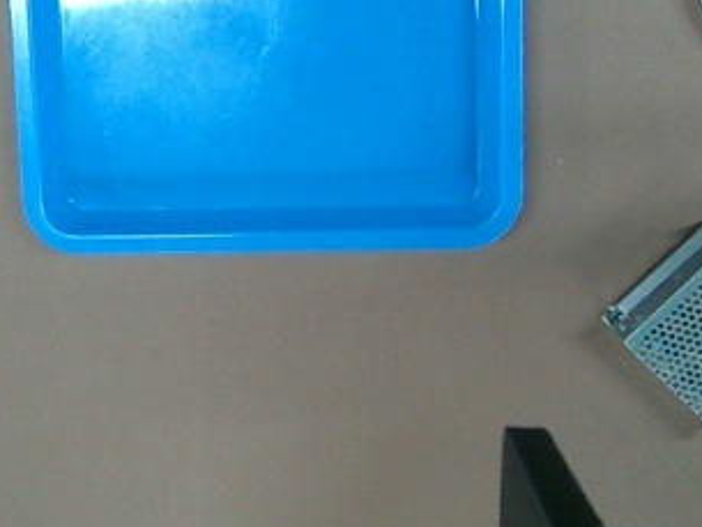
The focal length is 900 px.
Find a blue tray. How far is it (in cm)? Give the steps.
Pixel: (270, 35)
Endpoints: (15, 51), (521, 41)
Apparent span = √((521 - 15)² + (51 - 41)²) = 506 px
Actual span ≈ 33.2 cm
Depth = focal length · actual span / apparent span = 900 · 33.2 / 506 = 59.1 cm
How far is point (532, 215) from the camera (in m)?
0.616
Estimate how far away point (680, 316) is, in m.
0.582
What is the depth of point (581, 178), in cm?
61.2
